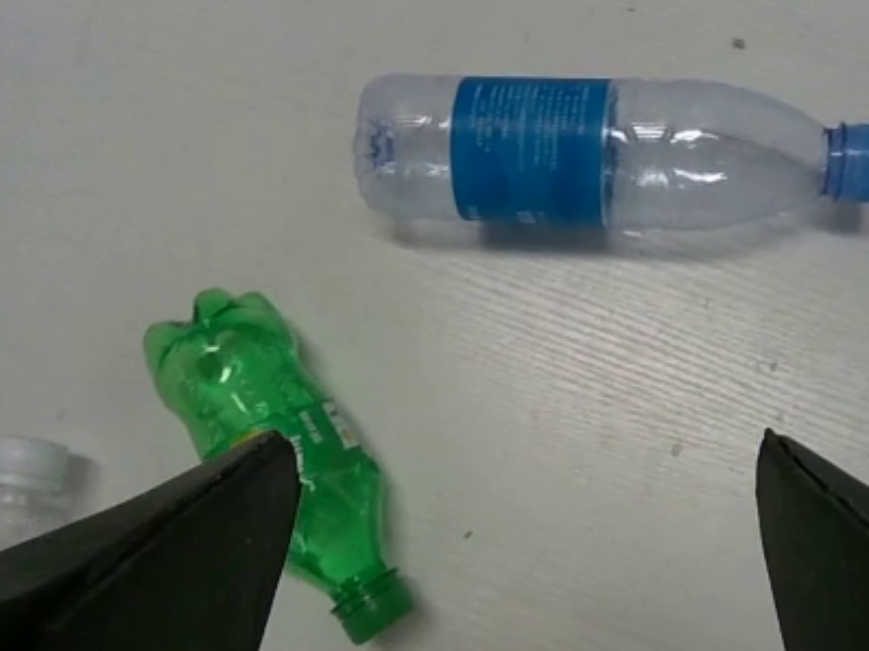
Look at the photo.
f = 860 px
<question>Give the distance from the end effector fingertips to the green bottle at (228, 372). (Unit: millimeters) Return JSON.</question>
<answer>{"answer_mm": 251}</answer>
